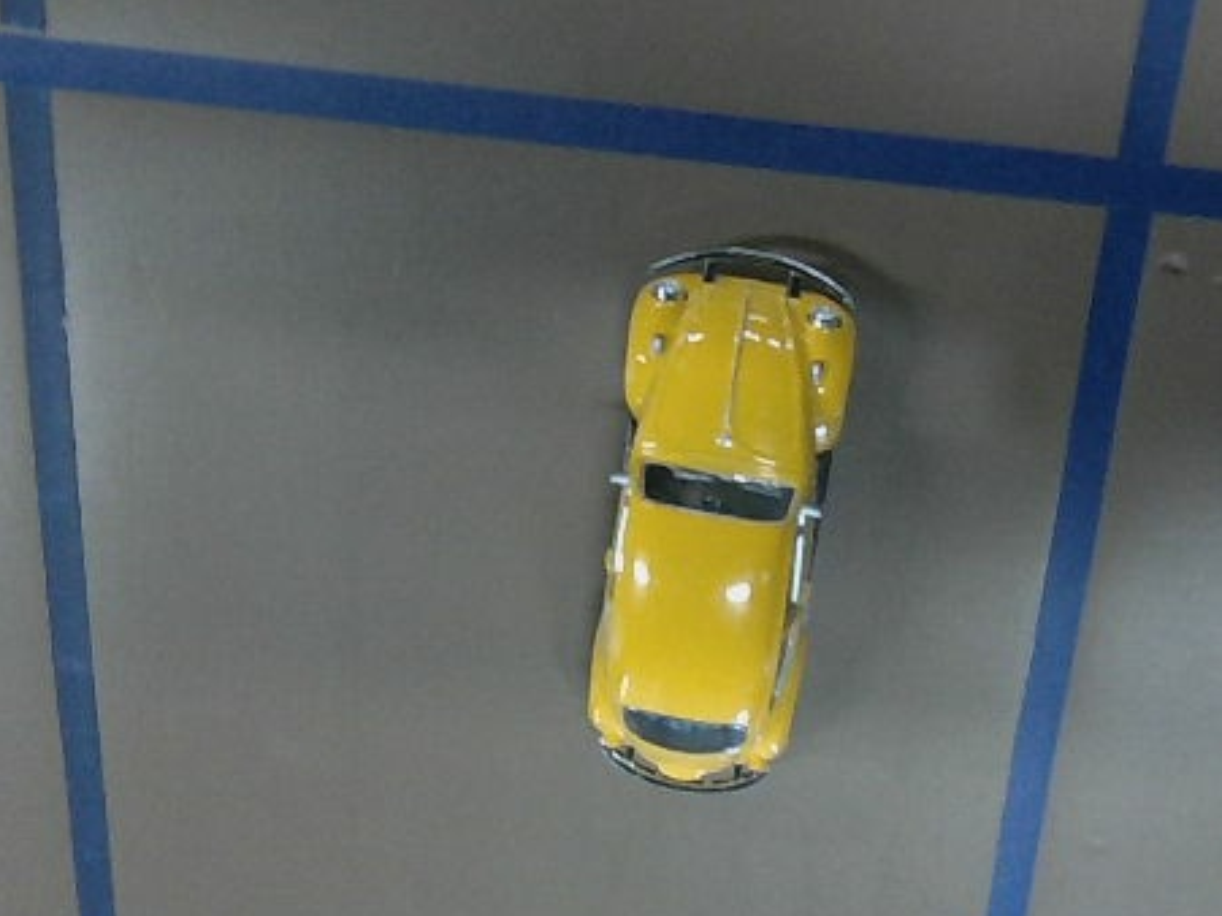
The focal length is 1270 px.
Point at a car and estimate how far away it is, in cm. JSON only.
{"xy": [741, 329], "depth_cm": 27.2}
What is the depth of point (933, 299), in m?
0.284
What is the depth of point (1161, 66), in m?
0.264
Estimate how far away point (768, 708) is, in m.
0.297
